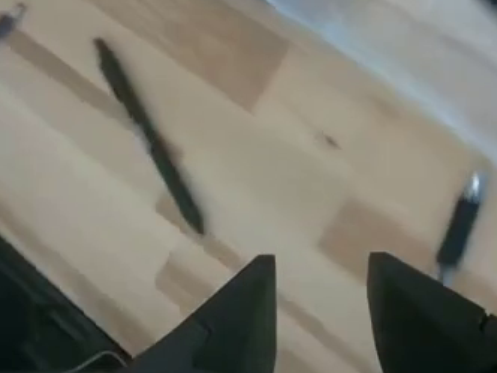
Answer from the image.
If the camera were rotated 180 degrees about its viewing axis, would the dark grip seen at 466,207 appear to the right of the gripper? no
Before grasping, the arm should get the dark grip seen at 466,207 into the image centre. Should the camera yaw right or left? right
